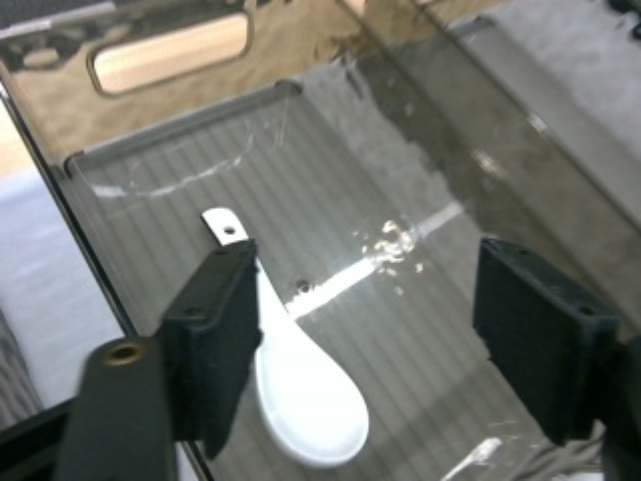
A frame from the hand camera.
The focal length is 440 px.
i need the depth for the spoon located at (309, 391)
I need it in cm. 18.5 cm
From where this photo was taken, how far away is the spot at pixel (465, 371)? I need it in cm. 21.7 cm
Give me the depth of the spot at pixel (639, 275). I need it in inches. 7.4 in
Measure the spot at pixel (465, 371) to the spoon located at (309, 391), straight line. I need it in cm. 8.4 cm
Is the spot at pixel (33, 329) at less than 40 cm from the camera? yes
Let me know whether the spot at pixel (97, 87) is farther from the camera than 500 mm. no
